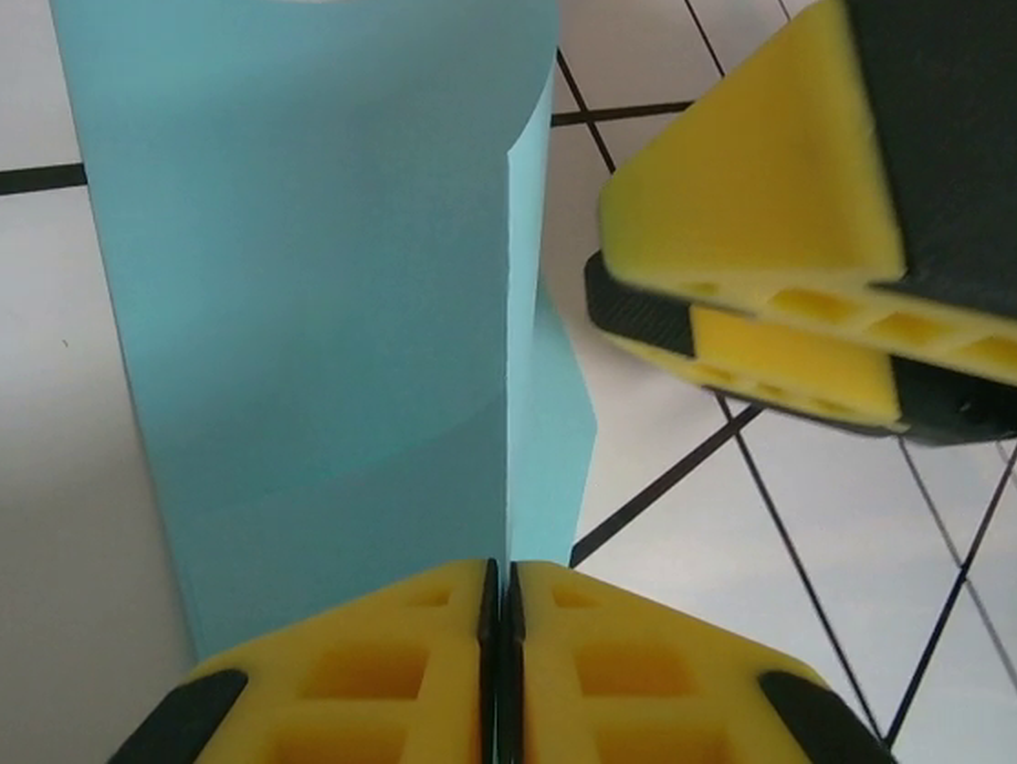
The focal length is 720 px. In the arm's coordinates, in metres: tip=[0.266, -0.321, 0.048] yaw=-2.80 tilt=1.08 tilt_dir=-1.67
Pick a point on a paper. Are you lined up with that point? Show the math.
Paper: pixel (316, 178)
Spot straight below the gripper: (355, 613)
Gap right in the picture ≈ -0.018 m
Gap up in the picture ≈ 0.082 m
Picture right, in the arm's axes = (cos(yaw), sin(yaw)) = (cos(-2.80), sin(-2.80)) = (-0.942, -0.335)
Picture up, in the arm's axes = (-sin(yaw), cos(yaw)) = (0.335, -0.942)
Move = gap right × picture right + gap up × picture up = -0.018 × (-0.942, -0.335) + 0.082 × (0.335, -0.942) = (0.044, -0.071) m
Goal = tip + move = (0.266, -0.321) + (0.044, -0.071) = (0.310, -0.392) m
Distance to move = √(0.044² + (-0.071)²) = 0.084 m
Lined up (within 0.02 m)? 0.084 ≥ 0.02, so no
